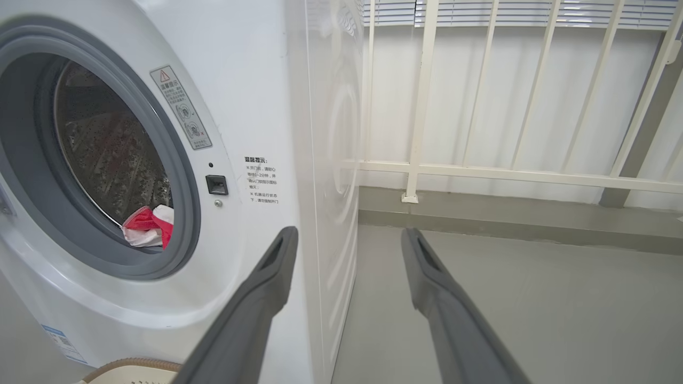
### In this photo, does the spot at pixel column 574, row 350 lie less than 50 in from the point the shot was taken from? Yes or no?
yes

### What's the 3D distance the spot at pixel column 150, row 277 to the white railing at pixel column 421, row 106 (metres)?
1.035 m

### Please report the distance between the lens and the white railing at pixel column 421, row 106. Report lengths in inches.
40.9 in

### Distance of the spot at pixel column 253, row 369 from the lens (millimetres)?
63 mm

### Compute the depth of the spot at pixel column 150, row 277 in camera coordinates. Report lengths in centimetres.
38.2 cm

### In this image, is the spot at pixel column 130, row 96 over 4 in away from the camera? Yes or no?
yes

